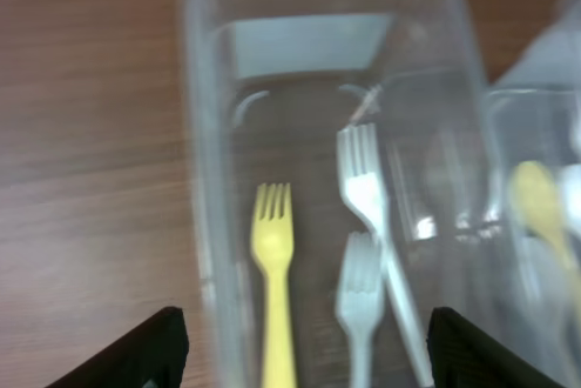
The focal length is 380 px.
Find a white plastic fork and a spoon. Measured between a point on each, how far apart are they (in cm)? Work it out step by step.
White plastic fork: pixel (359, 308), depth ≈ 24.3 cm
Spoon: pixel (536, 200), depth ≈ 26.0 cm
Difference in the image plane ≈ 14.2 cm
Depth difference = 26.0 - 24.3 = 1.7 cm
Straight-line distance = sqrt(difference in the image plane^2 + depth difference^2) = sqrt(14.2^2 + 1.7^2) = 14.3 cm
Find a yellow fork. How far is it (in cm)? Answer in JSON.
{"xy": [272, 212], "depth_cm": 24.6}
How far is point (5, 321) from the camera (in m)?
0.220
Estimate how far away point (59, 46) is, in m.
0.257
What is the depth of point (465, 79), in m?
0.287
